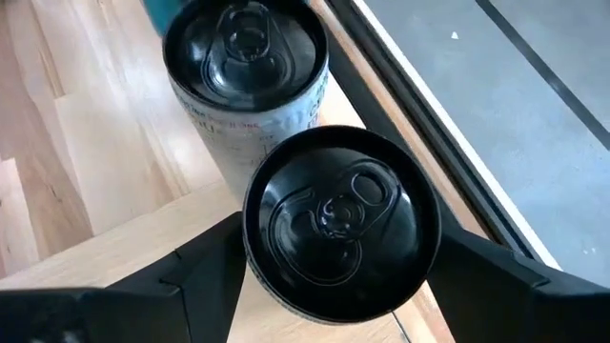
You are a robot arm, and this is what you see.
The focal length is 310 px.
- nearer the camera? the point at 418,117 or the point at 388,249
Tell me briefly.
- The point at 388,249.
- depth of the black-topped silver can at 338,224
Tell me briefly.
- Somewhere near 90 millimeters.
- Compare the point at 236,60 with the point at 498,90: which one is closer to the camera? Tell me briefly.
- It looks like the point at 236,60 is nearer.
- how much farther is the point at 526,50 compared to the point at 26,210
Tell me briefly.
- Just about 1216 millimeters.
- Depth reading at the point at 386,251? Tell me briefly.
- It's 90 millimeters away.
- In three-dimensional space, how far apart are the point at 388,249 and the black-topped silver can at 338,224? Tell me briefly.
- Roughly 16 millimeters in a straight line.
